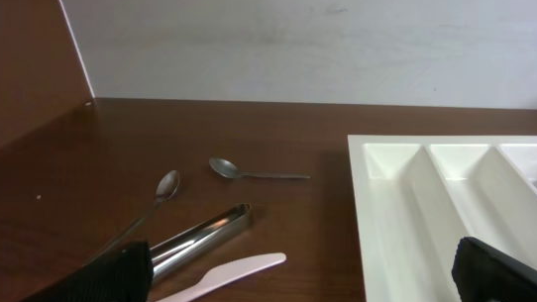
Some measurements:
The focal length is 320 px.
Is the separation between the pale utensil seen at <241, 267> and the tool tip below 110 millimetres? No
does the spoon seen at <221, 165> fall within 150 millimetres of gripper tips No
